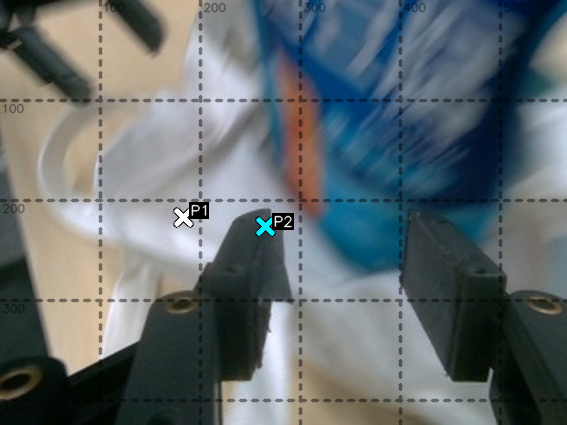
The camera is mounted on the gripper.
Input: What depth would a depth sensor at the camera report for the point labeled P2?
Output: 3.7 inches
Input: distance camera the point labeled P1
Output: 10.2 inches
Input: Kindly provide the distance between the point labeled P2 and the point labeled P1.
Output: 7.0 inches
